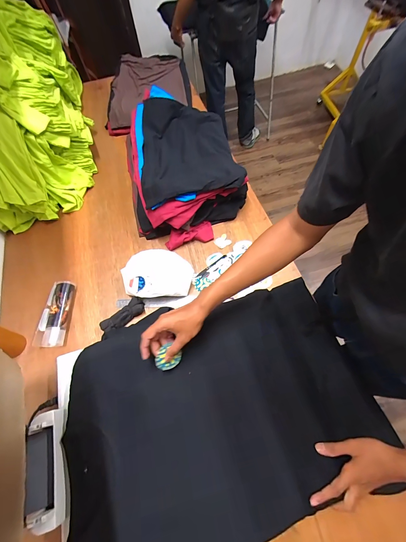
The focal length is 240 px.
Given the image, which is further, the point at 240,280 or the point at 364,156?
the point at 240,280

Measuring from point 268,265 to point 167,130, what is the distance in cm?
75.0

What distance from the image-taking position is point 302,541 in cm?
48.8

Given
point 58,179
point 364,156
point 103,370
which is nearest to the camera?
point 364,156

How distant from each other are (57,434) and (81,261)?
475 mm

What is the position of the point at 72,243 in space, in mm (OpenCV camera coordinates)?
(-447, -94, 826)

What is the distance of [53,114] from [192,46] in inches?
57.29

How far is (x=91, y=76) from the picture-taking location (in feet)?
6.380

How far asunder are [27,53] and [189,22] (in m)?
1.146

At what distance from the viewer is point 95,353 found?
562 mm

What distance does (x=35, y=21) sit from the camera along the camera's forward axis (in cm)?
88.0

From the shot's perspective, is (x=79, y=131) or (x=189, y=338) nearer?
(x=189, y=338)

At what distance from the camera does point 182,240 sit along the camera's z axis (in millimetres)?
782

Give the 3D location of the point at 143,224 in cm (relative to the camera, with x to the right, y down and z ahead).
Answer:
(-20.1, -15.6, 82.0)

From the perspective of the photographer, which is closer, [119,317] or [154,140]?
[119,317]

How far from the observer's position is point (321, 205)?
345mm

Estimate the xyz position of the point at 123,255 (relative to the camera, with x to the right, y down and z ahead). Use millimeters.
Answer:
(-261, -50, 797)

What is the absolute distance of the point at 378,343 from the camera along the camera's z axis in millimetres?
430

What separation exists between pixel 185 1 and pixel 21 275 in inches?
68.31

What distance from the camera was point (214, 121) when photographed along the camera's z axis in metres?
0.962

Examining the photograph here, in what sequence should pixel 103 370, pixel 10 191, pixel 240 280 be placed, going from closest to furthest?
pixel 240 280 → pixel 103 370 → pixel 10 191

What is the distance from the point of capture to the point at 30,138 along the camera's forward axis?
0.729 m

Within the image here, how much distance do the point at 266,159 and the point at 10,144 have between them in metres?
1.924
